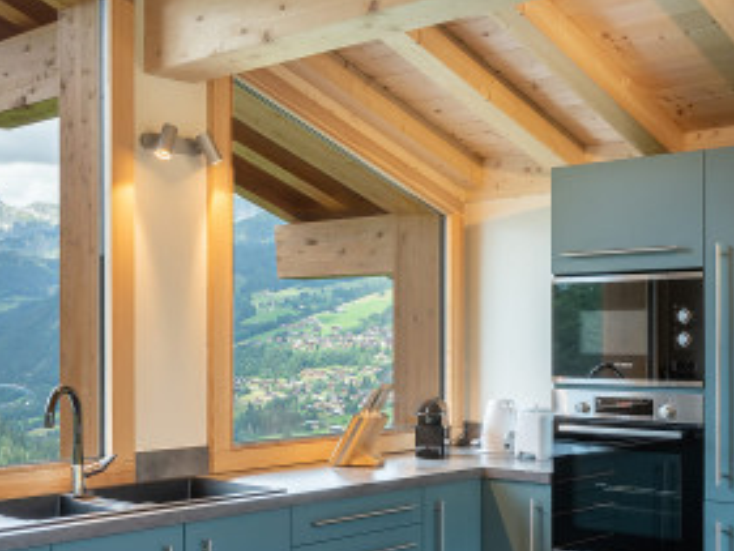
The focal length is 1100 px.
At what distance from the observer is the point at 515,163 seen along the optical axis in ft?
15.6

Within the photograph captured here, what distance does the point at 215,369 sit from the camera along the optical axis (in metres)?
3.94

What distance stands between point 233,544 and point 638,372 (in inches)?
59.4

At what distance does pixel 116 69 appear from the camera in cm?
373

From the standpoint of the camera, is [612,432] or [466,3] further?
[612,432]

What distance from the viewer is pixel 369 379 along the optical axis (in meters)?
4.64

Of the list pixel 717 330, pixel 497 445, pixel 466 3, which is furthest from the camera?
pixel 497 445

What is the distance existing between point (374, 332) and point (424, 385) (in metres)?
0.36

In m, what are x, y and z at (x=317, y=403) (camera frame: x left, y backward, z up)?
(0.19, -4.38, -0.51)

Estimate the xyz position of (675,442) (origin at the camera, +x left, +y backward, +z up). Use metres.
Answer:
(-1.05, -3.66, -0.57)

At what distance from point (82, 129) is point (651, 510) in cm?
231

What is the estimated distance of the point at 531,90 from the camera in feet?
13.8

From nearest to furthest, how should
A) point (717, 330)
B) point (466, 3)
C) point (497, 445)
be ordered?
point (466, 3), point (717, 330), point (497, 445)

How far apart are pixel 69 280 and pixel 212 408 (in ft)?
2.18

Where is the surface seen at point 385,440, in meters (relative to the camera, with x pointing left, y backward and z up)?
(-0.08, -4.56, -0.69)

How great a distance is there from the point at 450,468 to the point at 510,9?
1631 millimetres

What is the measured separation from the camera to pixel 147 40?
12.4 feet

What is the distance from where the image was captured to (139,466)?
3.69m

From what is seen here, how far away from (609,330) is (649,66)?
0.95 meters

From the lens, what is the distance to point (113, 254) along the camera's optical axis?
3676mm

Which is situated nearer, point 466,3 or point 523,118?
point 466,3

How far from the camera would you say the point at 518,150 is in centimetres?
467
